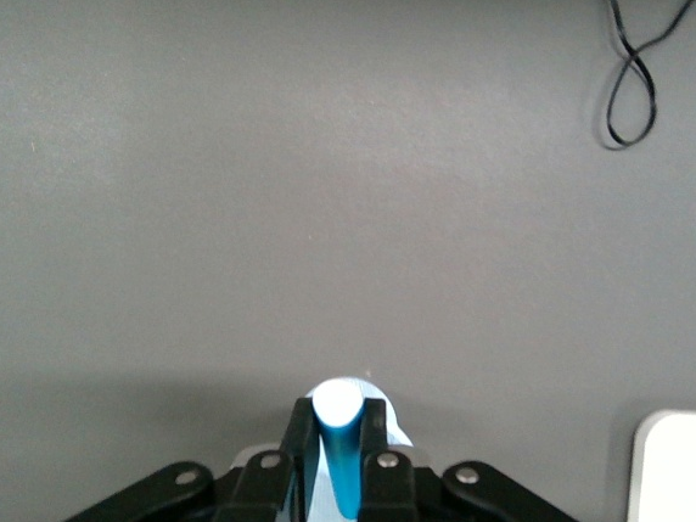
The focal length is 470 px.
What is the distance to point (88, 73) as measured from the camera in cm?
36.3

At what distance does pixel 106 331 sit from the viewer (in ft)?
1.20

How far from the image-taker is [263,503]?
3.80 inches

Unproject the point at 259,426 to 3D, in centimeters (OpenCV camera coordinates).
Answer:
(-7.0, 13.1, 37.2)

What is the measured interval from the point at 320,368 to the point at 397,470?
264mm

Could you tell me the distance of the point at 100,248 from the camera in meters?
0.37

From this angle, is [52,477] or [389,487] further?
[52,477]

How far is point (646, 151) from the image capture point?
1.239 feet

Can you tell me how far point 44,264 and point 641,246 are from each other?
47.5 cm

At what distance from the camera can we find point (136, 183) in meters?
0.36

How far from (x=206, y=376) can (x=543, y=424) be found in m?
0.28

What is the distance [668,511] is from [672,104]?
13.14 inches

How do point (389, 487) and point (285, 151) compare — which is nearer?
point (389, 487)

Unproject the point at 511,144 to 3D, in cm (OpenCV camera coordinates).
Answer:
(13.1, -9.4, 37.4)

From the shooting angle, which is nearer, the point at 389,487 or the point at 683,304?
the point at 389,487

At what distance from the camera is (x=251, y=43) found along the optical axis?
0.37 meters

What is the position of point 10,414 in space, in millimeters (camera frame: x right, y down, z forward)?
(-261, 119, 366)

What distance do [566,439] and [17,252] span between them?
46.0cm

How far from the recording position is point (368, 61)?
0.37m

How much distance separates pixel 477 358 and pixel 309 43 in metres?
0.28

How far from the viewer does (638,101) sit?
14.83 inches
